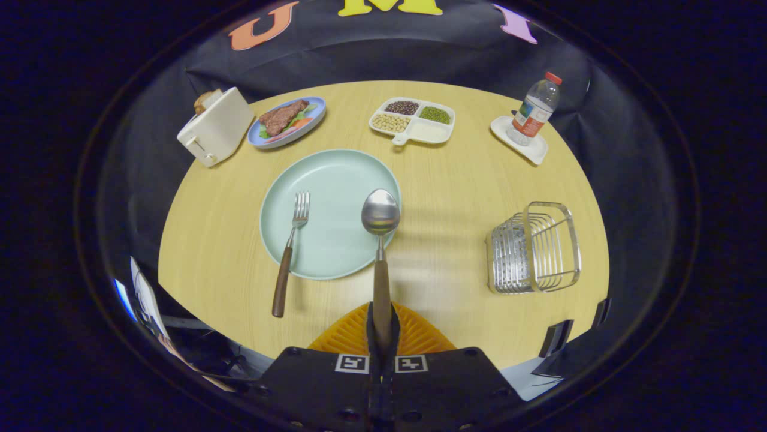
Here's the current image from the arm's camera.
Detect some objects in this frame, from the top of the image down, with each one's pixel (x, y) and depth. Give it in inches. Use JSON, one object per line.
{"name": "blue oval plate", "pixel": [317, 113], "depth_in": 14.6}
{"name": "steak", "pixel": [274, 120], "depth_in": 13.1}
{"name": "white divided tray", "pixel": [418, 129], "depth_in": 12.9}
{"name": "fork with brown handle", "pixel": [301, 203], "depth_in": 10.7}
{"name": "light green plate", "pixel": [334, 242], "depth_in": 9.8}

